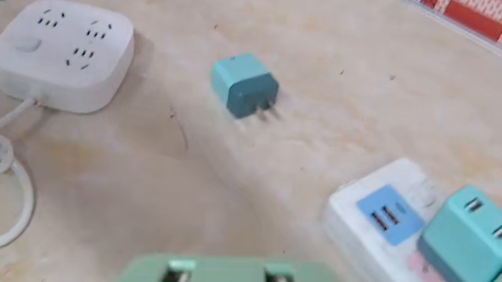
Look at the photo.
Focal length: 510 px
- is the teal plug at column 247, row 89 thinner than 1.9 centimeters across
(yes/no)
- no
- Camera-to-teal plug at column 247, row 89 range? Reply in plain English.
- The range from the camera to the teal plug at column 247, row 89 is 40.2 centimeters.
